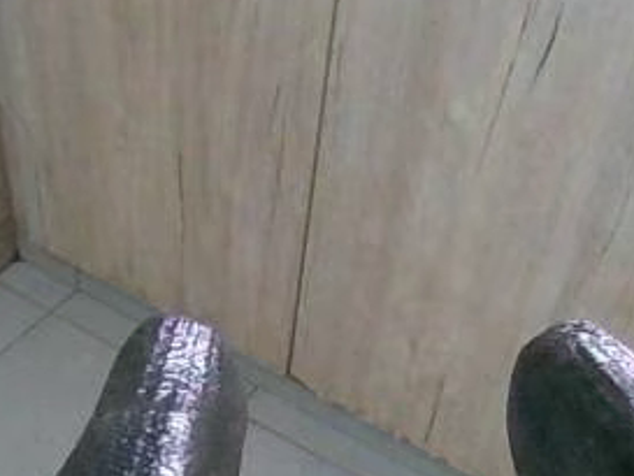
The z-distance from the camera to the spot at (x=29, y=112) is 96.8 centimeters.
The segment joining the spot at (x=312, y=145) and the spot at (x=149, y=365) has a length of 72.4 centimeters.
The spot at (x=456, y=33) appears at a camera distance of 67.7 centimeters.
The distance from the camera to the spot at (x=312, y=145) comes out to 80.5 centimeters.
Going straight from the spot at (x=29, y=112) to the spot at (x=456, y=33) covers 49.1 centimeters.
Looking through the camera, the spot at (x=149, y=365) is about 8.7 centimeters away.
